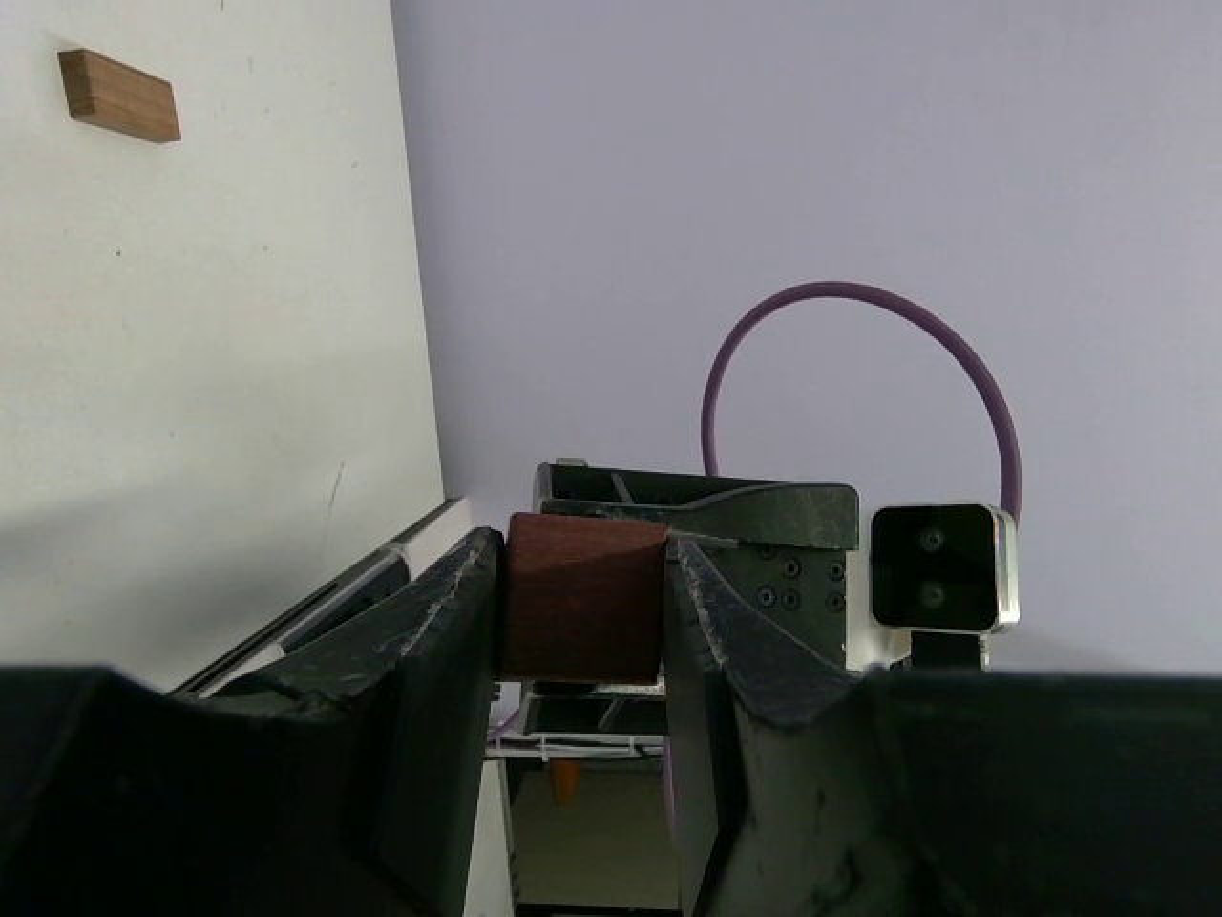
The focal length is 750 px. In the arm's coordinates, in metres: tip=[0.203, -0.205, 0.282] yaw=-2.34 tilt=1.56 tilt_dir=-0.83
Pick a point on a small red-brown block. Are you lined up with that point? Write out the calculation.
Small red-brown block: at (583, 602)
Going straight down, the gripper lands at: (580, 549)
Error right in the image ≈ 0.003 m
Error up in the image ≈ -0.010 m
Image right, in the arm's axes = (cos(yaw), sin(yaw)) = (cos(-2.34), sin(-2.34)) = (-0.696, -0.718)
Image up, in the arm's axes = (-sin(yaw), cos(yaw)) = (0.718, -0.696)
Move = error right × image right + error up × image up = 0.003 × (-0.696, -0.718) + (-0.010) × (0.718, -0.696) = (-0.009, 0.005) m
Goal = tip + move = (0.203, -0.205) + (-0.009, 0.005) = (0.194, -0.200) m
Distance to move = √((-0.009)² + 0.005²) = 0.010 m
Lined up (within 0.02 m)? 0.010 < 0.02, so yes
